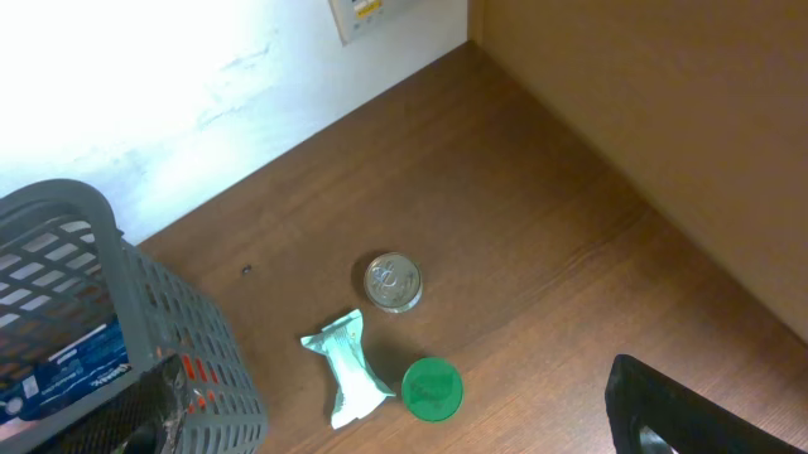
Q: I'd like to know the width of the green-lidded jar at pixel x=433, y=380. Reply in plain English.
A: Just about 6.4 cm.
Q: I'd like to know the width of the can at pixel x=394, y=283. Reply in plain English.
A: Just about 7.7 cm.
